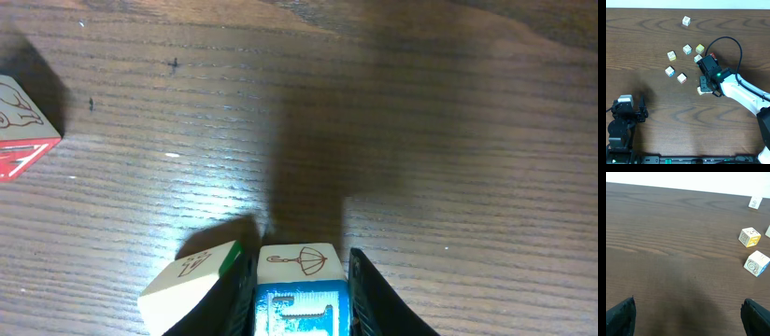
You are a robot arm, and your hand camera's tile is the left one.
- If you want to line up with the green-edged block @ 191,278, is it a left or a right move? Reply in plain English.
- Measured against the claw, the green-edged block @ 191,278 lies left.
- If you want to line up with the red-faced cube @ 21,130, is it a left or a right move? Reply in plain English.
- Measured against the claw, the red-faced cube @ 21,130 lies left.
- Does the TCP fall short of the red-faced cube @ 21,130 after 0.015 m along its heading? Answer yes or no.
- Yes.
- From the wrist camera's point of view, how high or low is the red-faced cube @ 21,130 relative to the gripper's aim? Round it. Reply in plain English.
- According to the wrist camera, the red-faced cube @ 21,130 sits relative to the claw's center line at 0.04 m up.
